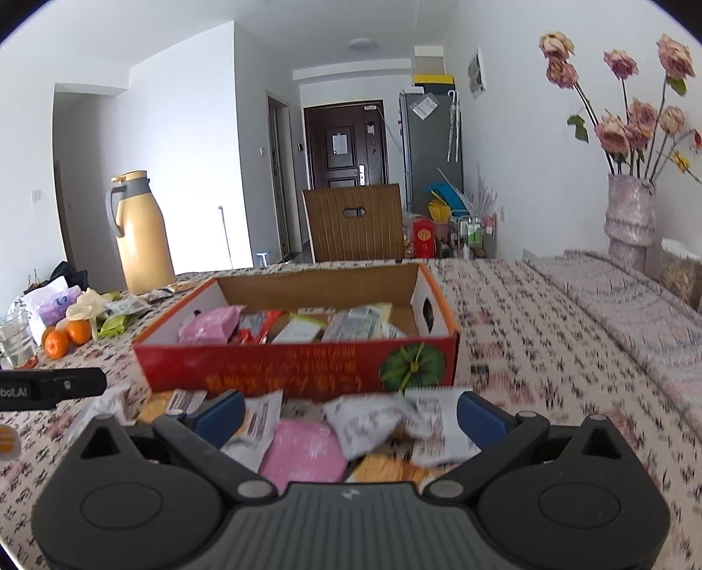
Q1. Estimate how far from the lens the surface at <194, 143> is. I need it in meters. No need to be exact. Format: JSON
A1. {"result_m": 2.4}

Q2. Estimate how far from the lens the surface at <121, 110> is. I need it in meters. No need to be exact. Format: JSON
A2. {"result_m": 2.3}

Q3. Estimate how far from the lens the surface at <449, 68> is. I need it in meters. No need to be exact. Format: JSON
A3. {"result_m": 2.5}

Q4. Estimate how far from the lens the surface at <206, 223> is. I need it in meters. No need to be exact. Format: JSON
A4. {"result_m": 2.7}

